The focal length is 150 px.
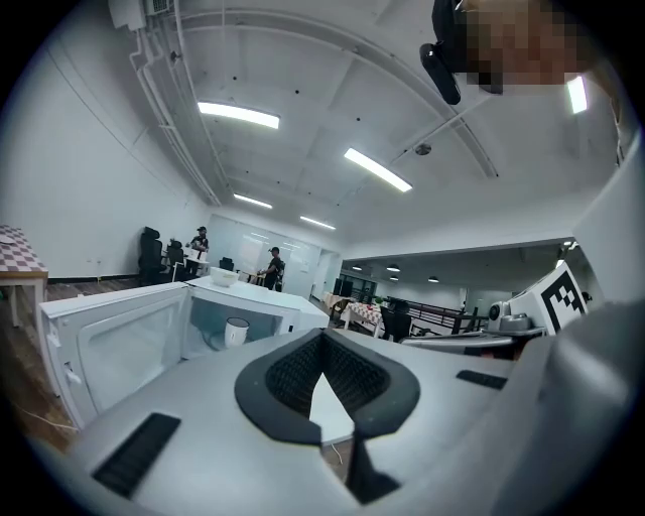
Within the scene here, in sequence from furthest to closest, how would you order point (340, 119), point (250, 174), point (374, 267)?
1. point (374, 267)
2. point (250, 174)
3. point (340, 119)

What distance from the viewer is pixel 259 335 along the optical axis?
0.58 meters

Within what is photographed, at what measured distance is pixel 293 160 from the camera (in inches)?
137.51

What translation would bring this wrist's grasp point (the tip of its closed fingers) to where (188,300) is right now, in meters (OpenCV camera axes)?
(-0.374, 0.073, 0.223)

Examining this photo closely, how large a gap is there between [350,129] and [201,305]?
3.17 meters

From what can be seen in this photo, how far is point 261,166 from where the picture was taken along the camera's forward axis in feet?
13.07

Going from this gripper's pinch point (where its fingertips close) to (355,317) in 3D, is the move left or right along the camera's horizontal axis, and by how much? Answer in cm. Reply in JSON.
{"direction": "right", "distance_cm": 76.1}

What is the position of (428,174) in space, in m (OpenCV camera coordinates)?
(2.267, -1.700, 2.587)

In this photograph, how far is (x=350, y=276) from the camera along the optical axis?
19.074 feet

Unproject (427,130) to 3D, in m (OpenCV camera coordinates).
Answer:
(1.684, -1.977, 1.692)

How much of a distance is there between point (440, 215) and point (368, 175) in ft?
6.21

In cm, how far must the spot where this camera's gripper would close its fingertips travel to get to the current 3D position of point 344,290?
432.1

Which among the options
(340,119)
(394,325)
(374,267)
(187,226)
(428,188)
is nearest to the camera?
(394,325)

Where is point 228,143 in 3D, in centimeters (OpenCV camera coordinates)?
(-241.7, -291.6, 305.7)

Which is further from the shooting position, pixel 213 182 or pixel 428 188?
pixel 213 182

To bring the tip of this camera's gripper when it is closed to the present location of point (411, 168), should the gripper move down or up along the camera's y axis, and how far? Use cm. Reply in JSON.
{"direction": "up", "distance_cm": 185.6}

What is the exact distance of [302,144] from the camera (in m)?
2.89

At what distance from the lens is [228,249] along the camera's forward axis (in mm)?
4969

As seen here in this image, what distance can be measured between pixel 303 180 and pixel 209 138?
2778 mm

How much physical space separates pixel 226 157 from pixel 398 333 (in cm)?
589.3

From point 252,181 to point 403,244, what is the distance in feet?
16.27

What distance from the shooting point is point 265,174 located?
4371 millimetres

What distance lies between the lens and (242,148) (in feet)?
10.65

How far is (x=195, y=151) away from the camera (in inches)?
103.58

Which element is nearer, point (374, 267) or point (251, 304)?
point (251, 304)

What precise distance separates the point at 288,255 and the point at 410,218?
4229 millimetres

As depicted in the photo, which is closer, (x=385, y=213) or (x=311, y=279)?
(x=385, y=213)
